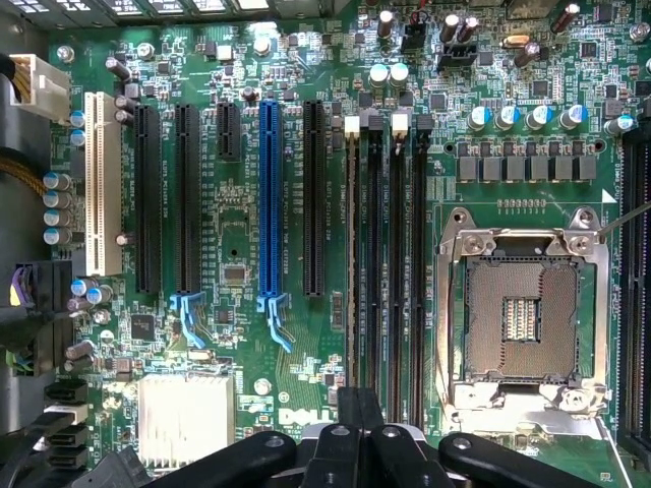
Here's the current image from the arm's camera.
Q: How far does the CPU socket at (519, 320) lie from the point of view of this shot in meters?
A: The distance from the camera to the CPU socket at (519, 320) is 0.185 m.
Q: Give the depth of the ram at (353, 255) relative to the camera. Answer in meters.
A: The camera sees the ram at (353, 255) at a depth of 0.190 m.
Q: Estimate how far from the lens the surface at (441, 409) is. Answer in meters.
A: From the lens, the surface at (441, 409) is about 0.190 m away.
Q: If you measured straight from the CPU socket at (519, 320) to the ram at (353, 255) with a ruler, what would you get in meters?
A: Between the CPU socket at (519, 320) and the ram at (353, 255), the distance is 0.083 m.
Q: Range to the surface at (314, 198) in meters?
A: In this image, the depth of the surface at (314, 198) is roughly 0.188 m.
